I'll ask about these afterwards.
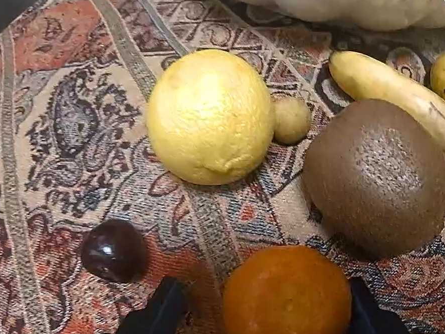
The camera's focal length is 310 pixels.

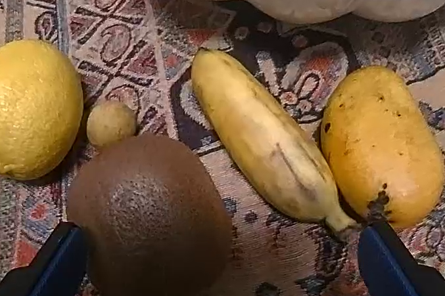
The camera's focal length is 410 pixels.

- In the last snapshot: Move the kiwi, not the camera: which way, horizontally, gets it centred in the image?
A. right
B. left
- A
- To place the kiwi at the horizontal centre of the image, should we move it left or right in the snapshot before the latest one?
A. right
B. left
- B
